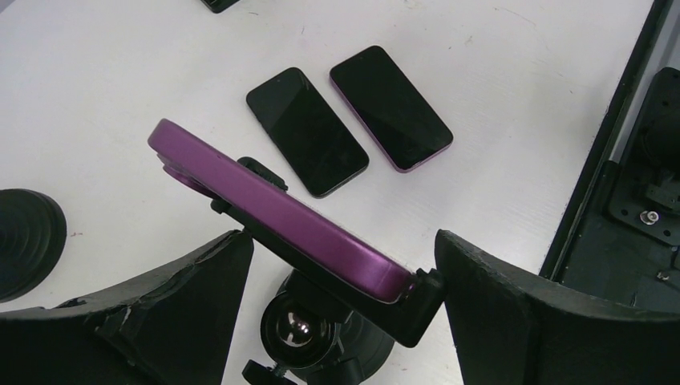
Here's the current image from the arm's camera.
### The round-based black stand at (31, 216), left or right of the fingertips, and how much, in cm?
Left: 31.0 centimetres.

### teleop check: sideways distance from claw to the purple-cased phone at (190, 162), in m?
Left: 0.037 metres.

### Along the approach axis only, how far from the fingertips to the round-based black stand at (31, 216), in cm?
~12.0 centimetres.

